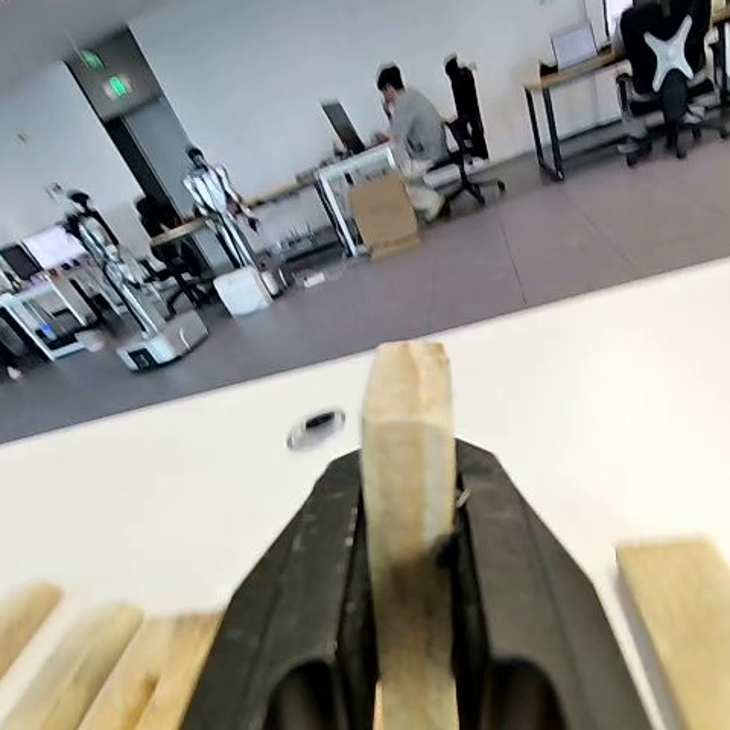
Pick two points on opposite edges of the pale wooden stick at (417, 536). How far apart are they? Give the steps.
Actual span ~ 1.2 cm
Edges: (368, 539), (449, 535)
Span in the image = sqrt((449 - 368)**2 + (539 - 535)**2) = 81 px
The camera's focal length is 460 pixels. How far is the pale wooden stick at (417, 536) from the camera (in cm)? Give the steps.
Distance from the camera = focal length * actual span / span in the image = 460 * 1.2 / 81 = 6.8 cm
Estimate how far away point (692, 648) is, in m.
0.16
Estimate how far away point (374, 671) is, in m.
0.07
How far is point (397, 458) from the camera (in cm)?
6.4
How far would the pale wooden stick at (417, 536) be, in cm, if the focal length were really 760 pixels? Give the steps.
Distance from the camera = focal length * actual span / span in the image = 760 * 1.2 / 81 = 11.3 cm
